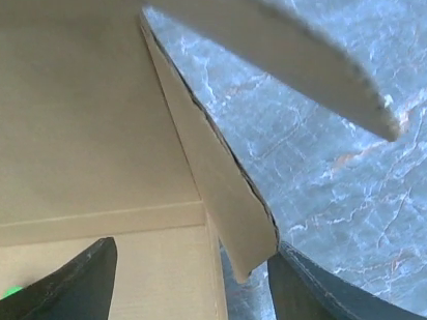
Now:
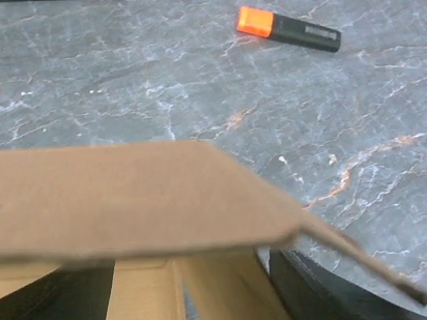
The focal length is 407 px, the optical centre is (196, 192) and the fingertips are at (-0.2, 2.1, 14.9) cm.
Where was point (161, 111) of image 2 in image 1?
[197, 66]
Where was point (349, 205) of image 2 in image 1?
[409, 150]
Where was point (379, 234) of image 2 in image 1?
out of view
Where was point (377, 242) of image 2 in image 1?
out of view
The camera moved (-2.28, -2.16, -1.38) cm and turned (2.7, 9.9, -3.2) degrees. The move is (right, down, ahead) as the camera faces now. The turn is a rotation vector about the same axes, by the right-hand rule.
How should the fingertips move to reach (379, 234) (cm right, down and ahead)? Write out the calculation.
In image 1: out of view, so can't triangulate
Estimated depth ≈ 35.4 cm
Right of the camera ≈ 16.1 cm
Down from the camera ≈ 3.7 cm
Offset = (right, down, depth) - fingertips = (16.1, 3.7, 35.4) - (-0.2, 2.1, 14.9) = (16.3, 1.6, 20.5) cm
Between the fingers? no
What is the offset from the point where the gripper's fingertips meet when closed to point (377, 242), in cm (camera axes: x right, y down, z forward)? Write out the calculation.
In image 1: out of view, so can't triangulate
Estimated depth ≈ 35.2 cm
Right of the camera ≈ 15.9 cm
Down from the camera ≈ 4.4 cm
Offset = (right, down, depth) - fingertips = (15.9, 4.4, 35.2) - (-0.2, 2.1, 14.9) = (16.1, 2.3, 20.3) cm
Between the fingers? no
